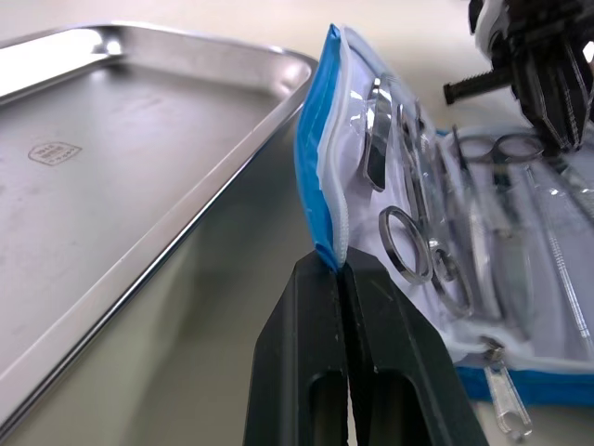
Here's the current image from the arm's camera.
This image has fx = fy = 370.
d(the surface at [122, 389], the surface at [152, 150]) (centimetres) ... 14.0
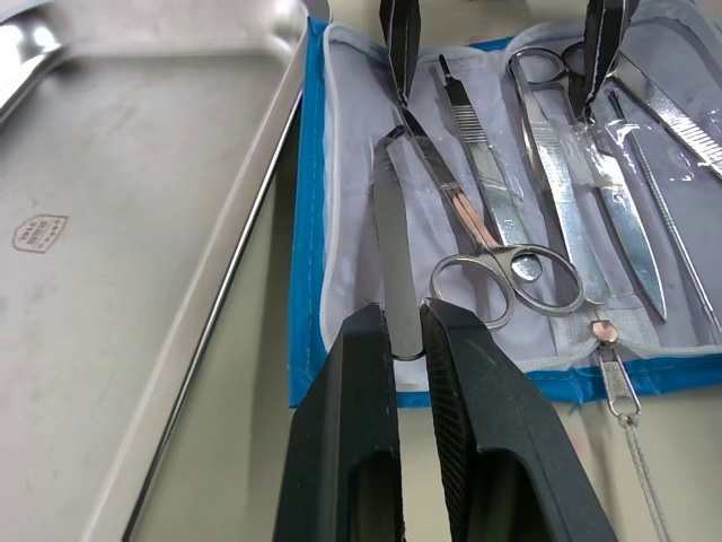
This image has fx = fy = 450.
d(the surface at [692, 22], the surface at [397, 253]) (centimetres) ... 17.7
